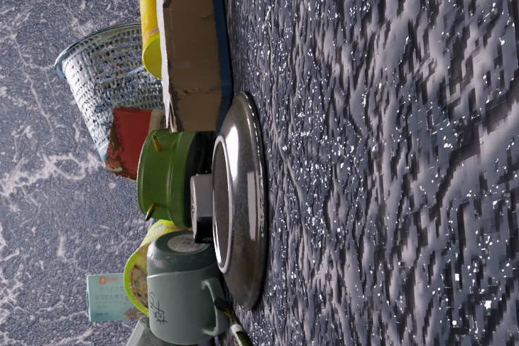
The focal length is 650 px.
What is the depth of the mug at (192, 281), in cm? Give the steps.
Endpoints: (187, 230), (187, 345)
Physical size ≈ 12.6 cm
Apparent size = 345 − 230 = 115 px
Depth = focal length × physical size ÷ apparent size = 650 × 12.6 ÷ 115 = 71.2 cm
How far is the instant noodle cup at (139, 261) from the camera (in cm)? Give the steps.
Endpoints: (168, 220), (133, 305)
Physical size ≈ 12.1 cm
Apparent size = √((168 − 133)² + (305 − 220)²) = 92 px
Depth = focal length × physical size ÷ apparent size = 650 × 12.1 ÷ 92 = 85.5 cm
